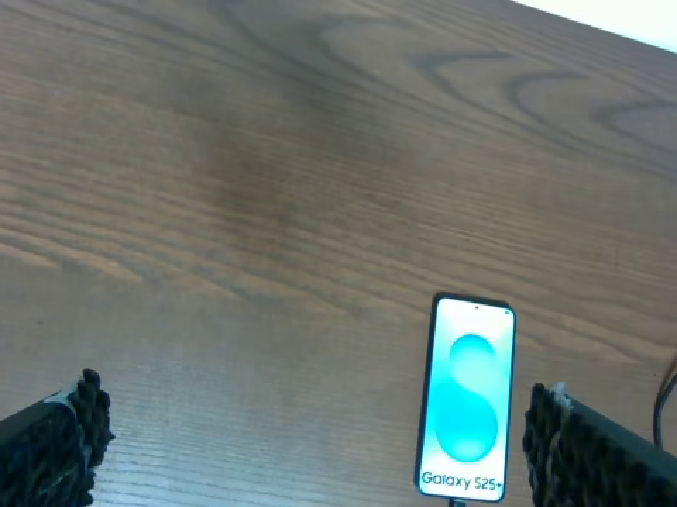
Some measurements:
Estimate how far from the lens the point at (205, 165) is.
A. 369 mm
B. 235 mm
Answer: A
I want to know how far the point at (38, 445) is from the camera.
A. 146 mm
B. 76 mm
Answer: B
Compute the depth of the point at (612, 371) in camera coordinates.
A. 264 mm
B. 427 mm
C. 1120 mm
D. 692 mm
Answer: B
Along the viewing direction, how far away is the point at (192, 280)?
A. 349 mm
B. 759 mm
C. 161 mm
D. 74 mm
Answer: A
